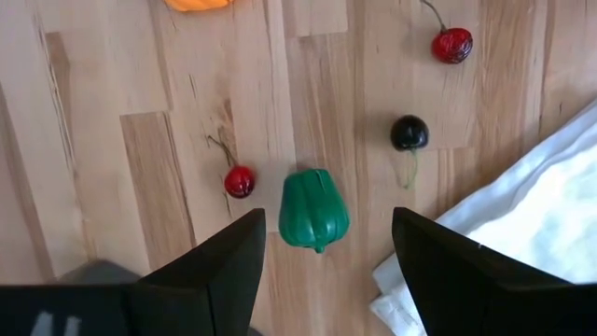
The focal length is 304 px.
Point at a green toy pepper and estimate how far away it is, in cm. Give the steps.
Location: (314, 210)
Edges: (310, 247), (322, 168)
Size in the image = sqrt((322 - 310)^2 + (247 - 168)^2) = 80 px
Physical size ≈ 5.3 cm
Distance from the camera = focal length * physical size / size in the image = 304 * 5.3 / 80 = 20.1 cm
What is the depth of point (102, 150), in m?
0.237
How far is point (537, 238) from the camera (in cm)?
21.7
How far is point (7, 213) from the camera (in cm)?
25.2
